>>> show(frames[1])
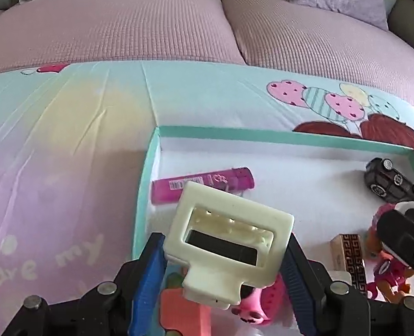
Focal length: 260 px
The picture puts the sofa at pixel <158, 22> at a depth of 42.3 centimetres.
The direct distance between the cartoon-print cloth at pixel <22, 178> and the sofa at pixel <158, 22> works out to 36.7 centimetres.
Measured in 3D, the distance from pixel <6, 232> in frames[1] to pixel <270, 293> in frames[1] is 21.8 centimetres.
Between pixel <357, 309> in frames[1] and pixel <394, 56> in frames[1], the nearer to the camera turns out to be pixel <357, 309> in frames[1].
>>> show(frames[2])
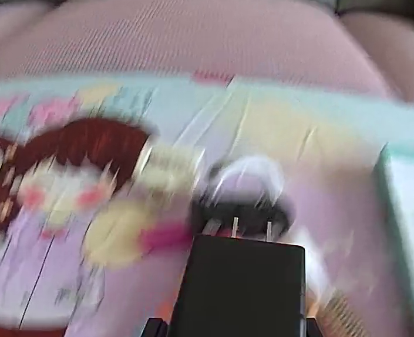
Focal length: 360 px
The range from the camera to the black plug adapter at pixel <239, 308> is 9.7 centimetres.
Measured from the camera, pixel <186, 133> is 36.8 centimetres away.
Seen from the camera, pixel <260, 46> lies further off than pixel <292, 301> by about 46.9 centimetres.
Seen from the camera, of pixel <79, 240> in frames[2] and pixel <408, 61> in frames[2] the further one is pixel <408, 61> in frames[2].
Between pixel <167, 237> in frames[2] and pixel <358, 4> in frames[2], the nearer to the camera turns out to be pixel <167, 237> in frames[2].
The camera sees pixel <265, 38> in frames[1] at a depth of 45.2 centimetres.
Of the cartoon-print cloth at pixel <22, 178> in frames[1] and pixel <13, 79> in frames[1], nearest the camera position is the cartoon-print cloth at pixel <22, 178> in frames[1].
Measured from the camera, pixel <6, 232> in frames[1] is 16.9 centimetres away.
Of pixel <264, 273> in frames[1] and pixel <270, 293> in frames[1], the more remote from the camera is pixel <270, 293> in frames[1].
